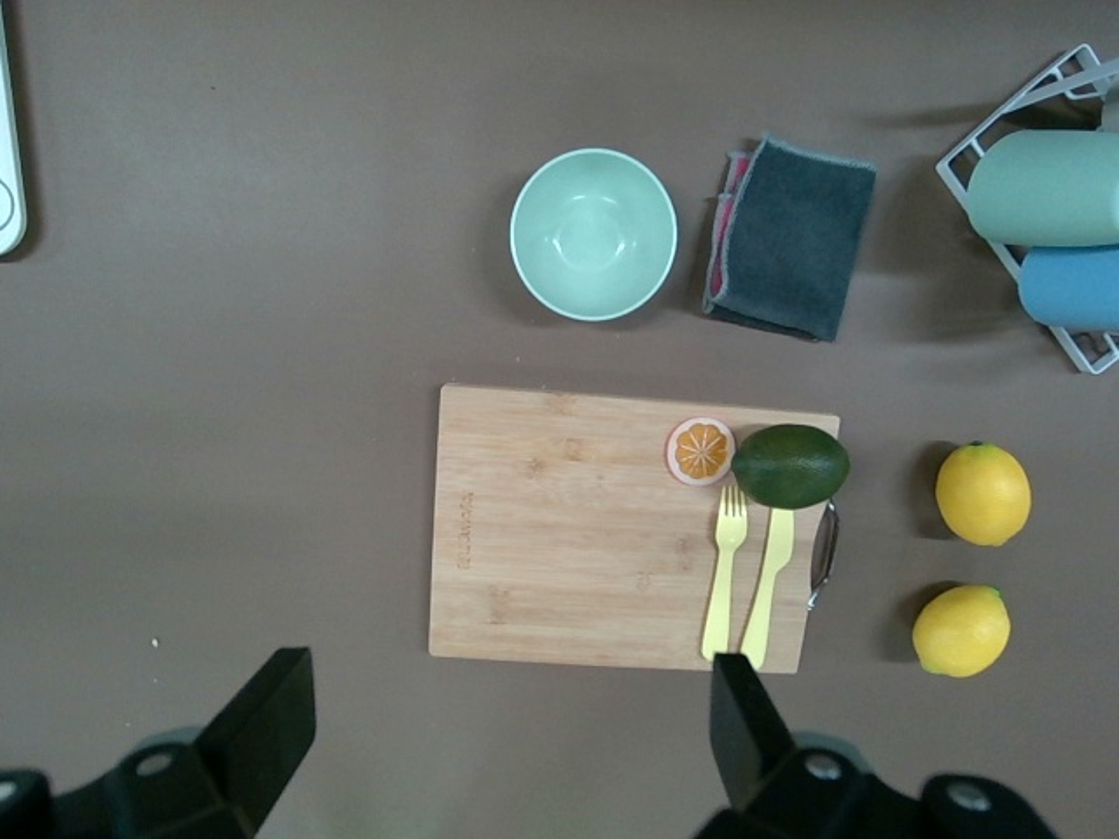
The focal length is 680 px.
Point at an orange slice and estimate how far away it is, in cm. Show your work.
Position in the image: (701, 444)
Edges: (700, 418), (700, 485)
Apparent size = 485 - 418 = 67 px
Physical size ≈ 5.6 cm
Distance from the camera = focal length × physical size / apparent size = 680 × 5.6 / 67 = 56.8 cm
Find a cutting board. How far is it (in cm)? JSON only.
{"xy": [572, 551], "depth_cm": 57.4}
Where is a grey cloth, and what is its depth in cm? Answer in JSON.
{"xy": [801, 201], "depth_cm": 52.0}
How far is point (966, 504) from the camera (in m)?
0.542
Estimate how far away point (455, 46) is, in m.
0.509
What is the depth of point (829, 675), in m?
0.616
